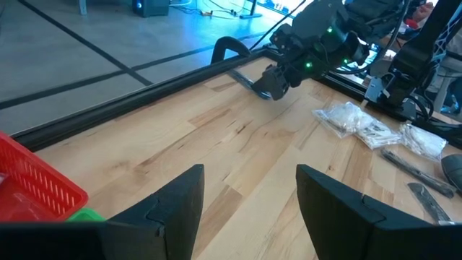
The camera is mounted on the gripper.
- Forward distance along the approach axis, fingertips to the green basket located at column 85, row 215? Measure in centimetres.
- approx. 5.1 centimetres
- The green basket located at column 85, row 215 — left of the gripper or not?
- yep
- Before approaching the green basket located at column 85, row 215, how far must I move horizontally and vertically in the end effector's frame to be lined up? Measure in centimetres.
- 12.5 centimetres to the left, 6.7 centimetres down
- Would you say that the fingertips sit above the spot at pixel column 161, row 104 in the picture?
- nope
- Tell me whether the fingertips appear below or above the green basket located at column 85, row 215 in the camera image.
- above
